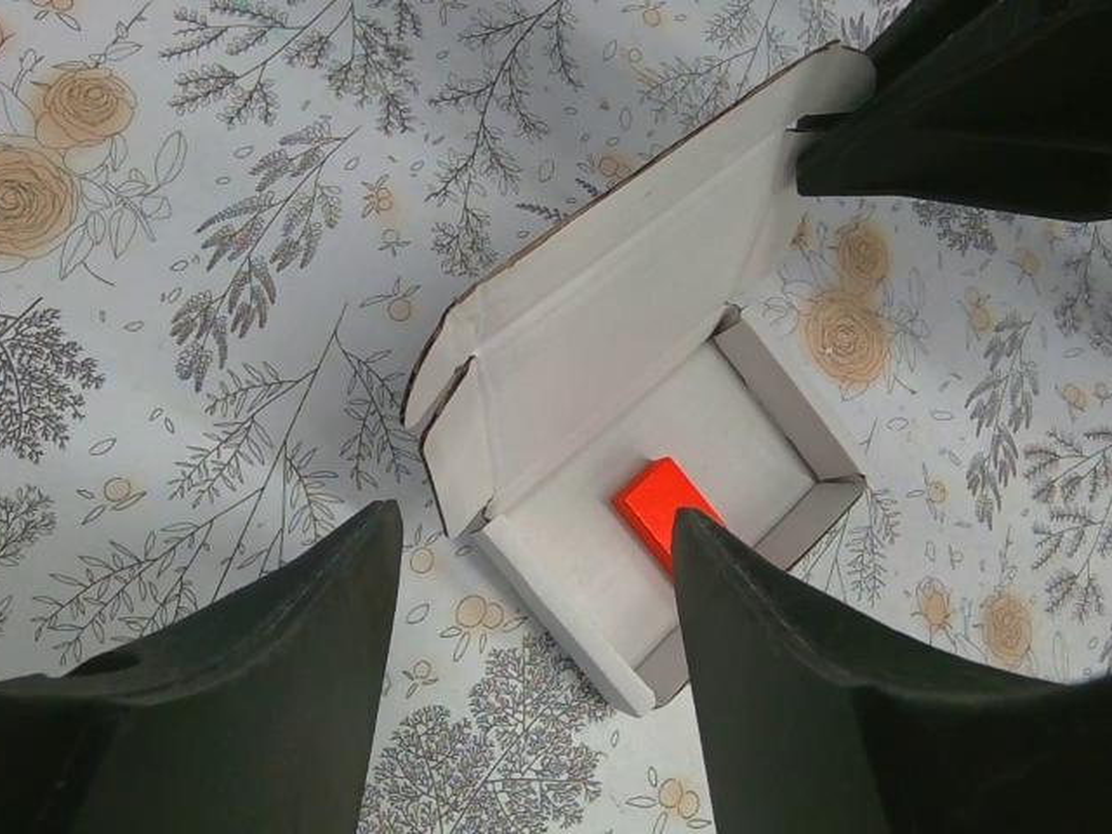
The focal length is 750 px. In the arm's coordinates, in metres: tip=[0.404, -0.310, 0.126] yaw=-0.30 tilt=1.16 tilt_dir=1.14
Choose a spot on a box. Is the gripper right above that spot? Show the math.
Box: at (595, 369)
Where the gripper would land: (447, 564)
Error right in the picture ≈ 0.033 m
Error up in the picture ≈ 0.054 m
Picture right, in the arm's axes = (cos(yaw), sin(yaw)) = (cos(-0.30), sin(-0.30)) = (0.955, -0.296)
Picture up, in the arm's axes = (-sin(yaw), cos(yaw)) = (0.296, 0.955)
Move = error right × picture right + error up × picture up = 0.033 × (0.955, -0.296) + 0.054 × (0.296, 0.955) = (0.047, 0.042) m
Goal = tip + move = (0.404, -0.310) + (0.047, 0.042) = (0.451, -0.268) m
Length of the move = √(0.047² + 0.042²) = 0.063 m
Lined up (within 0.02 m)? 0.063 ≥ 0.02, so no
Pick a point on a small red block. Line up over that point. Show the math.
Small red block: at (662, 490)
Where the gripper would land: (447, 564)
Error right in the picture ≈ 0.073 m
Error up in the picture ≈ 0.027 m
Picture right, in the arm's axes = (cos(yaw), sin(yaw)) = (cos(-0.30), sin(-0.30)) = (0.955, -0.296)
Picture up, in the arm's axes = (-sin(yaw), cos(yaw)) = (0.296, 0.955)
Move = error right × picture right + error up × picture up = 0.073 × (0.955, -0.296) + 0.027 × (0.296, 0.955) = (0.078, 0.004) m
Goal = tip + move = (0.404, -0.310) + (0.078, 0.004) = (0.482, -0.306) m
Length of the move = √(0.078² + 0.004²) = 0.078 m
Lined up to begin with (within 0.02 m)? 0.078 ≥ 0.02, so no
